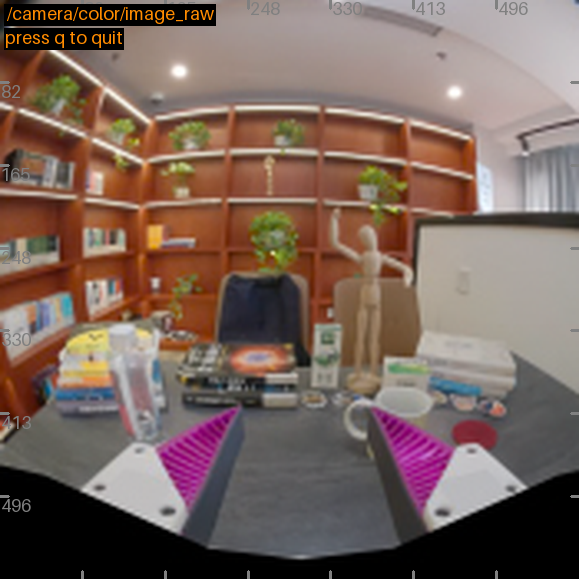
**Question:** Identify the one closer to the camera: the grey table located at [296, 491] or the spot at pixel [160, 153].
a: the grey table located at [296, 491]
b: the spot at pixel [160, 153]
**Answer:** a

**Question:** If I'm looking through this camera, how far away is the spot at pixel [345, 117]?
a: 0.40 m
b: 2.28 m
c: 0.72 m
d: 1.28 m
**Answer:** b

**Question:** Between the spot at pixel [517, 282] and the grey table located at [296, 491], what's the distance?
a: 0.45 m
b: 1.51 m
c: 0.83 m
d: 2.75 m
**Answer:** c

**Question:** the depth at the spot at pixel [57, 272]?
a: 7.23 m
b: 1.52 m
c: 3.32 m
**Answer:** b

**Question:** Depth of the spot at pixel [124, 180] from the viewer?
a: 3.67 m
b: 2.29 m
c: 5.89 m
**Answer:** b

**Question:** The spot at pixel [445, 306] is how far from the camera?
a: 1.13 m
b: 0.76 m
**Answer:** a

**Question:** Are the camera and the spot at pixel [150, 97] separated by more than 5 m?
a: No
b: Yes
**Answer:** a

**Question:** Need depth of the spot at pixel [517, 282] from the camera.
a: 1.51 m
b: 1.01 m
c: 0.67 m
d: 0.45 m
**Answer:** c

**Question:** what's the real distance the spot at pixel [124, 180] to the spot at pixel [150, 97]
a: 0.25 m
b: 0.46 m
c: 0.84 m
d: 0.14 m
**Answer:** c

